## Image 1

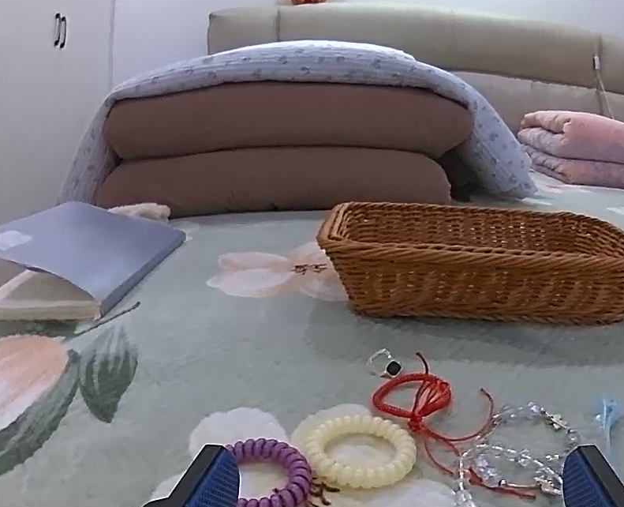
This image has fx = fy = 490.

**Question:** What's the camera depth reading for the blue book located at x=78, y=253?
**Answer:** 47.5 cm

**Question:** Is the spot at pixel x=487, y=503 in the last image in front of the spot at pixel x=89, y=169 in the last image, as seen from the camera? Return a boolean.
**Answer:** true

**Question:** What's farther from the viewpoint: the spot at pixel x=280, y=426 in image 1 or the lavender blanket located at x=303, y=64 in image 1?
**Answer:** the lavender blanket located at x=303, y=64 in image 1

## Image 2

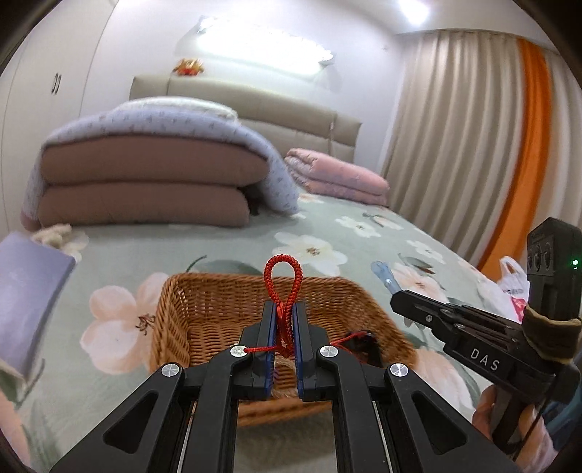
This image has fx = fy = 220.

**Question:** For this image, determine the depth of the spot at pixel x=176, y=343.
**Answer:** 20.1 cm

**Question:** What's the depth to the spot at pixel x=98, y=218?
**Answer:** 39.7 cm

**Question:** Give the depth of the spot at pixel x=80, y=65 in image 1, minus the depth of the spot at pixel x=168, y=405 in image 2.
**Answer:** 170.9 cm

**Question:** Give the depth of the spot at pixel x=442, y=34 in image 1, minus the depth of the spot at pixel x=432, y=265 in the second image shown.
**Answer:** 104.4 cm

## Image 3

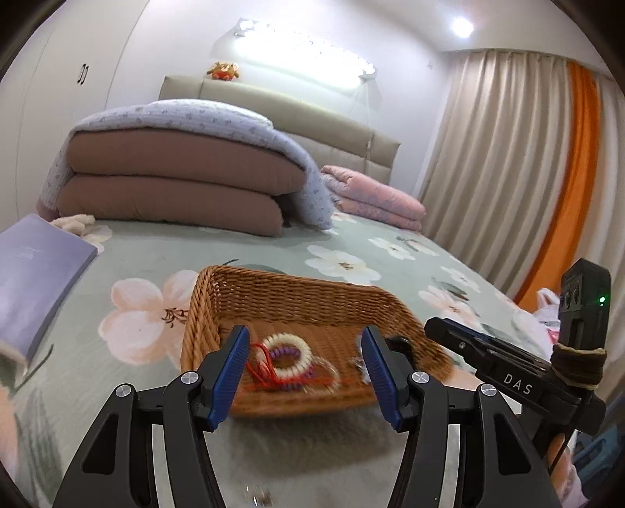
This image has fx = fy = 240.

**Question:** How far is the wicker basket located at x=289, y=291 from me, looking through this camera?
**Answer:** 31.9 cm

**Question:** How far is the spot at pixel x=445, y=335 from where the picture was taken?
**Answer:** 16.3 cm

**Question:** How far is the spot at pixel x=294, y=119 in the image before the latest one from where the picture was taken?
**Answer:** 152.8 cm

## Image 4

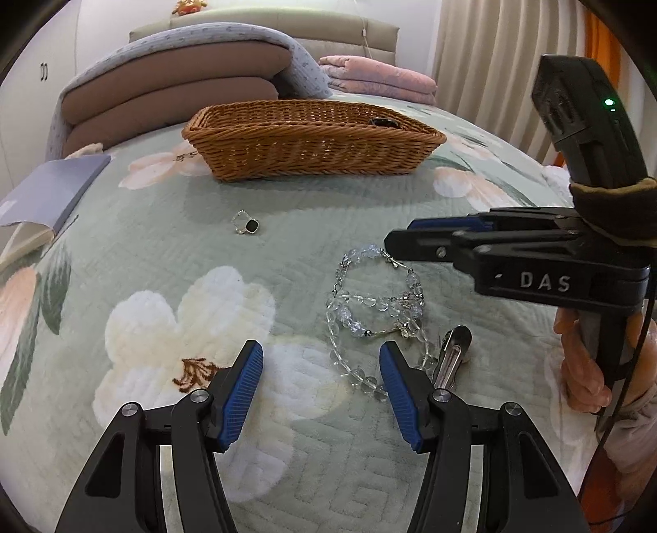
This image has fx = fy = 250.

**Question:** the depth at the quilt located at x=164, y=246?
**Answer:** 16.7 cm

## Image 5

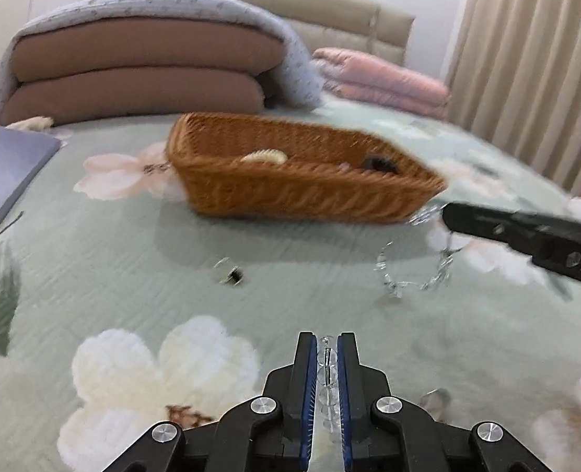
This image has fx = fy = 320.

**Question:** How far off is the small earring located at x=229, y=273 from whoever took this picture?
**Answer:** 23.6 cm

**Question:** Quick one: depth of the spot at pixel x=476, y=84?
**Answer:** 176.0 cm

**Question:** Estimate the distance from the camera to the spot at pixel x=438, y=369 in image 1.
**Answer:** 30.1 cm

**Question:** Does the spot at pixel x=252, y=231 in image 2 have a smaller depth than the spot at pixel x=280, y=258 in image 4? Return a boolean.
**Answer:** false

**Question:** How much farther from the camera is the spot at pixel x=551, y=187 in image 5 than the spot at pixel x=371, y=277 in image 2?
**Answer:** 35.2 cm

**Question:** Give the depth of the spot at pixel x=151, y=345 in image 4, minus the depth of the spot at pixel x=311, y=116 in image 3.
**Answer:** -135.0 cm

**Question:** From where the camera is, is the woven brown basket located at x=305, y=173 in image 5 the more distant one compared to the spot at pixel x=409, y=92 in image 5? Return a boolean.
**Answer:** false

